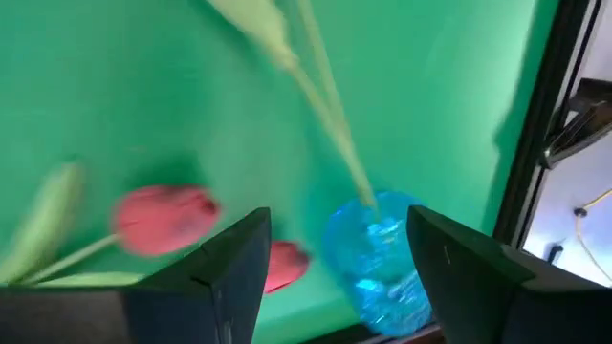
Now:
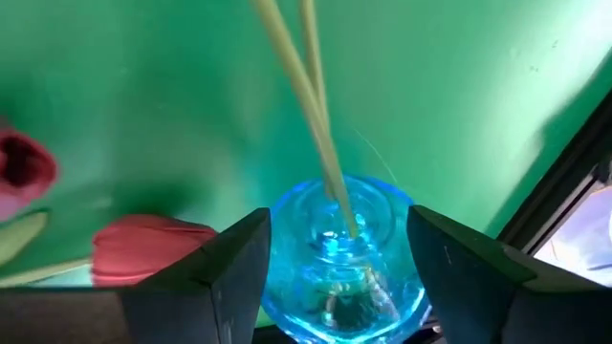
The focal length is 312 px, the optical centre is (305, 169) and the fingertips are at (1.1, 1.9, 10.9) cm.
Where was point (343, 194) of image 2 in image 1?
[372, 200]
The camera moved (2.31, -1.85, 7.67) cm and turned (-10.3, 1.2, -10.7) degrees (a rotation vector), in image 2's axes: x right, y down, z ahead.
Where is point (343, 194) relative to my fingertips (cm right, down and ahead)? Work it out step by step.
In image 1: (372, 200)
Lens distortion: small
Corrected for the turn = (372, 200) rotated by (10.3, -1.2, 10.7) degrees = (363, 155)
Disparity in y = 155 - 194 = -39 px
Pixels from centre = 155 - 169 = -14 px
Depth = (focal length * move down - pixels from centre * move ahead) / disparity = (312 * (-1.85) - (-14) * 7.67) / (-39) = (-577.2 - (-107.38)) / (-39) = -469.82 / (-39) = 12.0 cm
Right of the camera = (x - centre x) * depth / focal length = (343 - 305) * 12.0 / 312 = 1.5 cm
Down from the camera = (y - centre y) * depth / focal length = (194 - 169) * 12.0 / 312 = 1.0 cm
From the fingertips = (right, down, depth) - fingertips = (1.5, 1.0, 12.0) - (1.1, 1.9, 10.9) = (0.4, -0.9, 1.1) cm
Between the fingers? maybe
